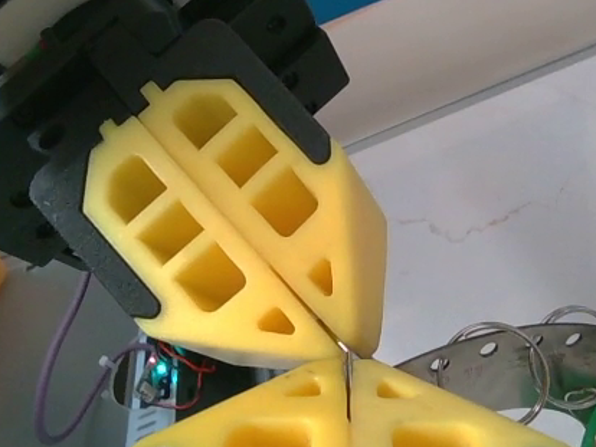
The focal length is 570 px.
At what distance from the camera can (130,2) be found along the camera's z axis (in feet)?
0.390

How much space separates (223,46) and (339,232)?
4.4cm

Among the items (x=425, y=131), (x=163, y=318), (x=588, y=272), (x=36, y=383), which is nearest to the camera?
(x=163, y=318)

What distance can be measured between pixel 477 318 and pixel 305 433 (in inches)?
15.98

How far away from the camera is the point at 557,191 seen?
0.512m

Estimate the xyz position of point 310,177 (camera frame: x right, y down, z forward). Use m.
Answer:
(0.002, -0.009, 0.105)

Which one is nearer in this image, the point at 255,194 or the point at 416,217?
the point at 255,194

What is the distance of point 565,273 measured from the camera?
0.445 m

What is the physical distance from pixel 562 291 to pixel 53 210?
0.416m

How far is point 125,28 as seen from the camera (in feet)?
0.383

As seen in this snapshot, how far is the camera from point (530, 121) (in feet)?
1.972

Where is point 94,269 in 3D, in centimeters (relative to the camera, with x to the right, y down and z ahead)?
(-3.8, 0.8, 11.0)

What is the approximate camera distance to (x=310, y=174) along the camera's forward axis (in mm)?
105

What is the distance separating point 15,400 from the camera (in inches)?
23.12

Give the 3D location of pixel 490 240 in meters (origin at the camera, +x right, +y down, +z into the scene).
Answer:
(0.174, 0.016, 0.501)

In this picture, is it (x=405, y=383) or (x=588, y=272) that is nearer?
(x=405, y=383)

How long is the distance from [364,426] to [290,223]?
0.157 ft

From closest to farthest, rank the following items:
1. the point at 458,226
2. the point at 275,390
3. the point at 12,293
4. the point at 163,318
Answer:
the point at 275,390 < the point at 163,318 < the point at 458,226 < the point at 12,293

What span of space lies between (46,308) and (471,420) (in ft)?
2.258

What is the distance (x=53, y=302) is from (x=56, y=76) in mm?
624

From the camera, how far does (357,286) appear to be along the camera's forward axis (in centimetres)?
10.3

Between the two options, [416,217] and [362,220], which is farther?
[416,217]

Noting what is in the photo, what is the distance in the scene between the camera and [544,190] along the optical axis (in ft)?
1.700
